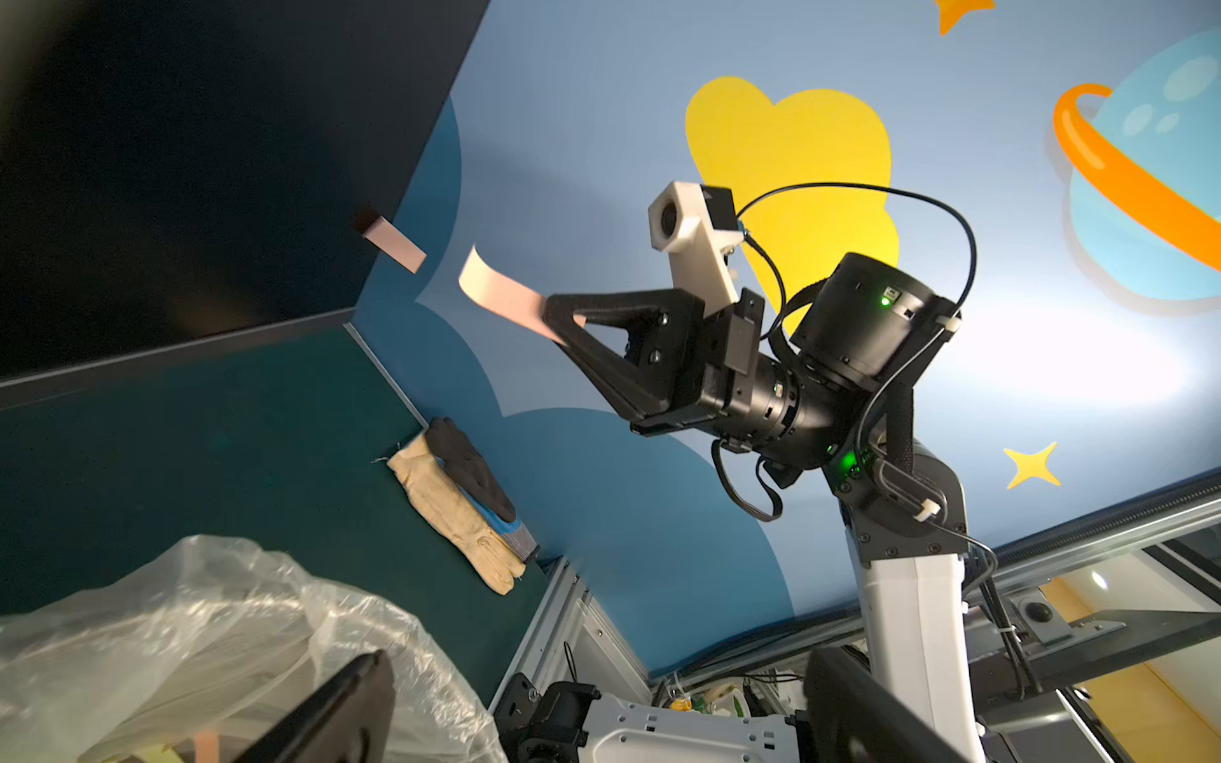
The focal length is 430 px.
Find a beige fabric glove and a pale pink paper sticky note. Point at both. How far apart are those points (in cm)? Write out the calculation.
Beige fabric glove: at (434, 494), depth ≈ 58.5 cm
Pale pink paper sticky note: at (493, 290), depth ≈ 21.7 cm
Difference in the image plane ≈ 23.7 cm
Depth difference = 58.5 - 21.7 = 36.8 cm
Straight-line distance = sqrt(difference in the image plane^2 + depth difference^2) = sqrt(23.7^2 + 36.8^2) = 43.8 cm
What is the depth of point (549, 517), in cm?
73.1
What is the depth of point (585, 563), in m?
0.747
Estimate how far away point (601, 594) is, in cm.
76.2
